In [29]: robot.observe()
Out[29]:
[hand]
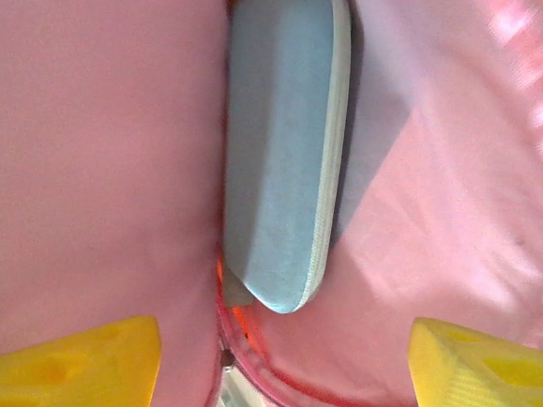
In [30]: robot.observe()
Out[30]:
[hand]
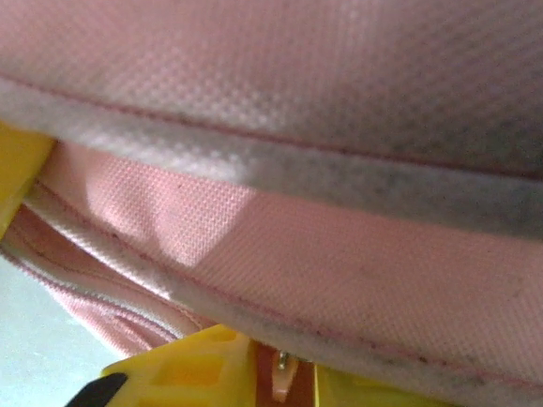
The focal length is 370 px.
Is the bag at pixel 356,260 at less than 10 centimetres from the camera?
yes
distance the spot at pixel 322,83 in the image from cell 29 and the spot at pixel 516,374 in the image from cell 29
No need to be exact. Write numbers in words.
twelve centimetres
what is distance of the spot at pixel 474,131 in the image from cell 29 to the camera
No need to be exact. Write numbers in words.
thirteen centimetres
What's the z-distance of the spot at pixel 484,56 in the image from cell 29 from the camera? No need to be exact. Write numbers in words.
twelve centimetres
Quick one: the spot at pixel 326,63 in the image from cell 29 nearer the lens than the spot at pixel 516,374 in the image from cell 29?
no
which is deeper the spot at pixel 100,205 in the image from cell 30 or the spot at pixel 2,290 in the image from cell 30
the spot at pixel 2,290 in the image from cell 30
